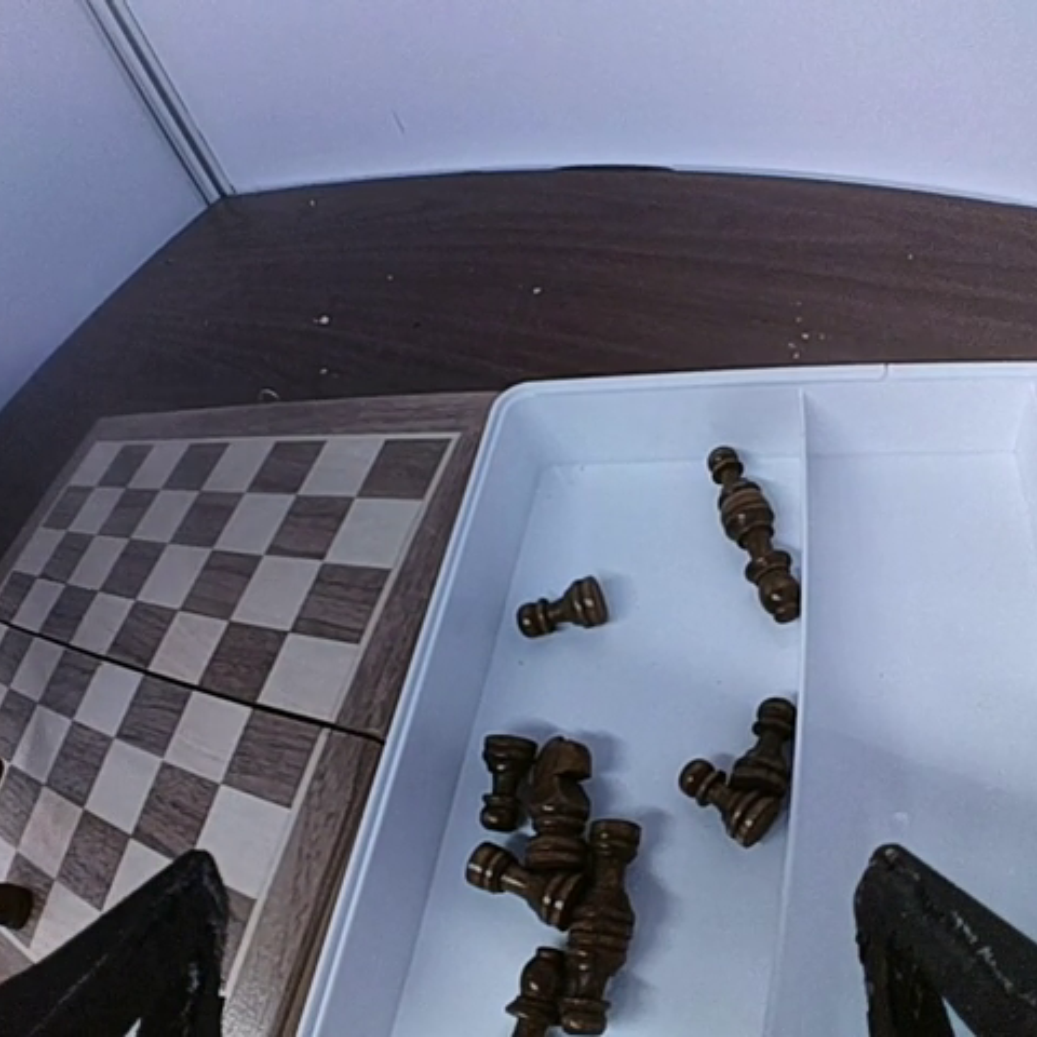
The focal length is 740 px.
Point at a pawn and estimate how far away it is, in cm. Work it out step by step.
Location: (582, 605)
Opposite edges: (520, 624), (604, 596)
Size in the image = sqrt((604 - 520)^2 + (624 - 596)^2) = 89 px
Real size ≈ 2.8 cm
Depth = focal length * real size / size in the image = 740 * 2.8 / 89 = 23.3 cm
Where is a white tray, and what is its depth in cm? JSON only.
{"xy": [994, 528], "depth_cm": 20.5}
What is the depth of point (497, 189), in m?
0.467
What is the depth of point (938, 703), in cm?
17.9
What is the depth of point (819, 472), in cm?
23.9
